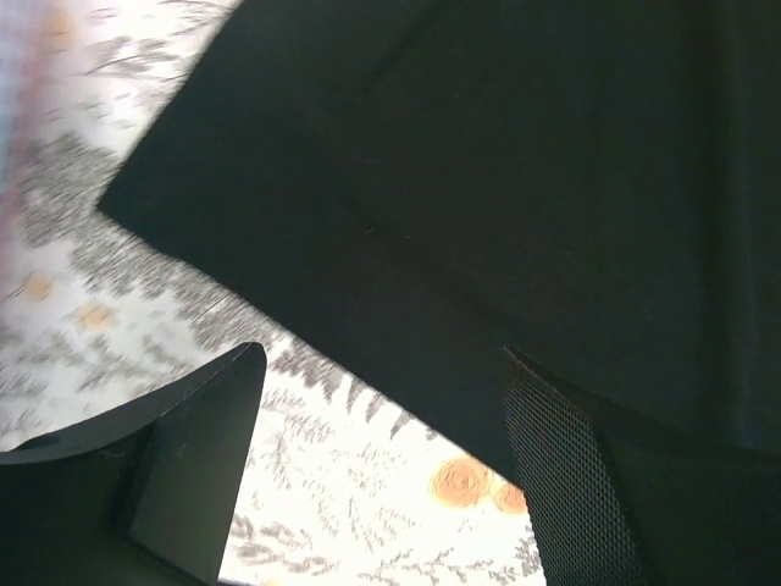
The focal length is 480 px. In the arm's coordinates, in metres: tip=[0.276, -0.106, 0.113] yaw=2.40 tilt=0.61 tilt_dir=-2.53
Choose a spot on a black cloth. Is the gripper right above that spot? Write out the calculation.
Black cloth: at (437, 183)
Spot straight below the gripper: (350, 277)
Error right in the image: about 0.043 m
Error up in the image: about 0.046 m
Image right, in the arm's axes = (cos(yaw), sin(yaw)) = (cos(2.40), sin(2.40)) = (-0.737, 0.675)
Image up, in the arm's axes = (-sin(yaw), cos(yaw)) = (-0.675, -0.737)
Move = error right * image right + error up * image up = 0.043 * (-0.737, 0.675) + 0.046 * (-0.675, -0.737) = (-0.063, -0.005) m
New position = tip + move = (0.276, -0.106) + (-0.063, -0.005) = (0.213, -0.111) m
Distance to move = sqrt((-0.063)^2 + (-0.005)^2) = 0.063 m
Lined up (within 0.02 m)? 0.063 >= 0.02, so no
